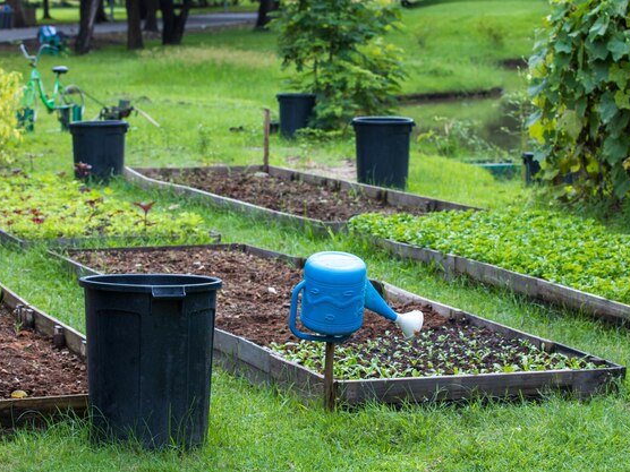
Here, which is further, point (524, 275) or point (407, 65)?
point (407, 65)

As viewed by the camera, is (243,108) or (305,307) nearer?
(305,307)

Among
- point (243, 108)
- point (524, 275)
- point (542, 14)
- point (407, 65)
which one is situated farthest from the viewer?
point (542, 14)

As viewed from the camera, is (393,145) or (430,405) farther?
(393,145)

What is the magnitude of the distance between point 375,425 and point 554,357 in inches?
54.2

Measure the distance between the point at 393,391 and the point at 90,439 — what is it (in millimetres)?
1535

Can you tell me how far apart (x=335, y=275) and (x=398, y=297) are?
237 centimetres

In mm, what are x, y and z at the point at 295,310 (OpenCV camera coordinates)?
(-98, 370, 5857)

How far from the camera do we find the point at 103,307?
5.15m

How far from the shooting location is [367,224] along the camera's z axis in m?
10.0

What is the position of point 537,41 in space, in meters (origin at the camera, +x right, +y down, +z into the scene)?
(2.16, -1.89, 11.45)

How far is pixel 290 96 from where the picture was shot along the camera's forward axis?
17926mm

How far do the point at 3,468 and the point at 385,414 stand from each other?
5.91ft

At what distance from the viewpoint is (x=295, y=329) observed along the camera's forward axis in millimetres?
5806

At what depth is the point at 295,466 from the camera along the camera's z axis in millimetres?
5188

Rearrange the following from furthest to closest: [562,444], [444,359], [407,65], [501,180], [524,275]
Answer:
[407,65]
[501,180]
[524,275]
[444,359]
[562,444]

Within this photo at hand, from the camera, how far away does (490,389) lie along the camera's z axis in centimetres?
605

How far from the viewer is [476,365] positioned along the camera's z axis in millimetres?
6489

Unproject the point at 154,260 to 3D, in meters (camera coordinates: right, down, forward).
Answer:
(-1.24, 0.19, 9.19)

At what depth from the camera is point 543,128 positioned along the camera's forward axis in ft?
38.1

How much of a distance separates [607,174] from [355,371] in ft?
18.1

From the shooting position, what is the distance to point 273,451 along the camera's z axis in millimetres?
5349

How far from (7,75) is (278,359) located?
9.29m
